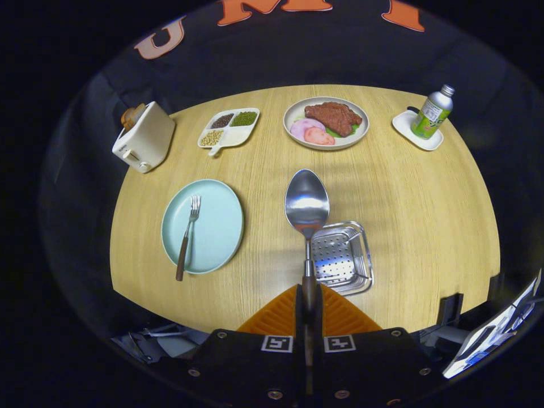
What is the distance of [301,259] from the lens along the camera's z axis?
30.0 cm

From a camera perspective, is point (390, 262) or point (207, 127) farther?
point (207, 127)

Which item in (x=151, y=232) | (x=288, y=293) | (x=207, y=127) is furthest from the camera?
(x=207, y=127)

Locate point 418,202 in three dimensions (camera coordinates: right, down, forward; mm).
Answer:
(275, -6, 273)

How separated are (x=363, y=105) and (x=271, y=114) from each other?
0.260 meters

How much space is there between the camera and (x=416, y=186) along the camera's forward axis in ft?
0.936

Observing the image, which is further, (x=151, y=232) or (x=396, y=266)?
(x=151, y=232)

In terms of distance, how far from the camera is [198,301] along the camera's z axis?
322 mm

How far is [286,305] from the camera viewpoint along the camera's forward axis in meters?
0.103

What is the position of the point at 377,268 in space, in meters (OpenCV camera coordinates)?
(0.172, 0.124, 0.255)

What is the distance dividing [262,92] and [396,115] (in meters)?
0.440

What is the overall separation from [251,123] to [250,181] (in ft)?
0.651

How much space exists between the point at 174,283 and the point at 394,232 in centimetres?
47.7

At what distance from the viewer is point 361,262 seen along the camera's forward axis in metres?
0.264

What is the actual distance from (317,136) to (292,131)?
59 mm

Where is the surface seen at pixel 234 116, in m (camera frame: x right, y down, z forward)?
(-0.120, -0.288, 0.479)

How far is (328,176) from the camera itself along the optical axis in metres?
0.343

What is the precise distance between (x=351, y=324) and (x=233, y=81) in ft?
2.715

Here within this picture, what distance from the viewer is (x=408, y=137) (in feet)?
1.051

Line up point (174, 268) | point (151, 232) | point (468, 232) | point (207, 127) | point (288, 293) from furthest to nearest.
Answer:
point (207, 127) → point (151, 232) → point (174, 268) → point (468, 232) → point (288, 293)

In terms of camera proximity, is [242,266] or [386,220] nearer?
[386,220]

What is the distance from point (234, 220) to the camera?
0.346 meters

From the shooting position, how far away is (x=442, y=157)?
288 millimetres
